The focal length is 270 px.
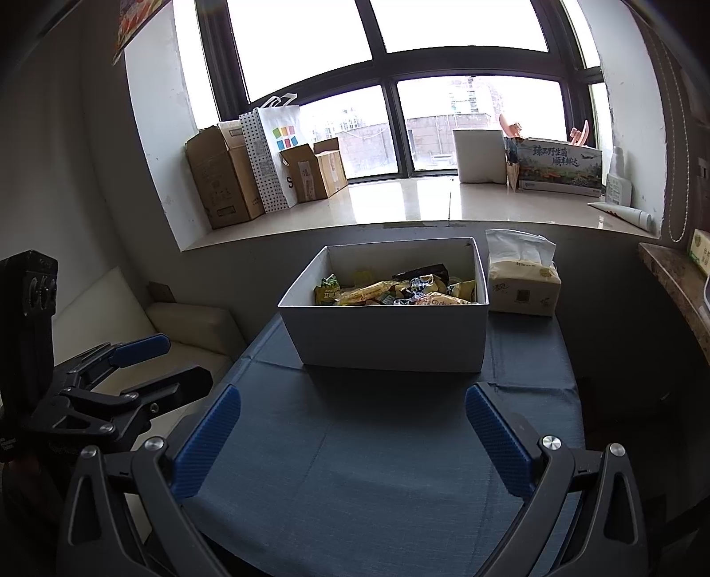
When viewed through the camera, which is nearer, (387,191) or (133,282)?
(387,191)

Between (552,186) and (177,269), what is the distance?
1.363 meters

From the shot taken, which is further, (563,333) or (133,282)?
(133,282)

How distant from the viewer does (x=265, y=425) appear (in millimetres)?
359

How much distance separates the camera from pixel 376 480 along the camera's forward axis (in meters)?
0.265

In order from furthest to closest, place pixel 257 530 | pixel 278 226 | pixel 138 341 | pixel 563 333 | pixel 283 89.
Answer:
pixel 283 89
pixel 278 226
pixel 563 333
pixel 257 530
pixel 138 341

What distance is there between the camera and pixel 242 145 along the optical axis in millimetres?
800

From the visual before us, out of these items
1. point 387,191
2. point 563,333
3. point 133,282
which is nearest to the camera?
point 563,333

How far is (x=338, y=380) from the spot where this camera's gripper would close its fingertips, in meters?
0.286

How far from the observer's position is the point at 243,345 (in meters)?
1.022

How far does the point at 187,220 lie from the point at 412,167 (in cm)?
90.3

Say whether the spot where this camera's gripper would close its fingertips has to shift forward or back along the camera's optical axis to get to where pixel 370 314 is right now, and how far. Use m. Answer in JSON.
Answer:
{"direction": "forward", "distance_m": 0.214}

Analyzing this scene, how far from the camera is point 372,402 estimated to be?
35.9 centimetres

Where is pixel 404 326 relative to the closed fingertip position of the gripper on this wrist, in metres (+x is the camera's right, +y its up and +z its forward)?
(0.067, 0.013, 0.210)

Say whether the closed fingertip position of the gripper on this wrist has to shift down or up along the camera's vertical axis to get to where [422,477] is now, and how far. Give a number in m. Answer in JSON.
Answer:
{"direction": "down", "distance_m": 0.154}

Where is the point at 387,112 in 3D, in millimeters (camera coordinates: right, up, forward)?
(143, 744, 846)

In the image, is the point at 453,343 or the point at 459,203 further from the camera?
the point at 459,203

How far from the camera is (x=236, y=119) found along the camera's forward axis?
1005mm

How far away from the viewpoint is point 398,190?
31.43 inches

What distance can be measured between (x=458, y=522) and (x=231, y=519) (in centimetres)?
26.5

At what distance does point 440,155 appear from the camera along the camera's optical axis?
908 mm

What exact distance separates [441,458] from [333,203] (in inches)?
30.13

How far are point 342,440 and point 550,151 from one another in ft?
2.848

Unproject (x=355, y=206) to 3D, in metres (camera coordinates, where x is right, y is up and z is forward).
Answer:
(0.015, 0.285, 0.731)

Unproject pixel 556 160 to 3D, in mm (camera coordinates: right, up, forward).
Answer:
(593, 424, 530)

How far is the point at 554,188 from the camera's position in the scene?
58.4 centimetres

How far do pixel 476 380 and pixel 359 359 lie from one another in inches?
6.84
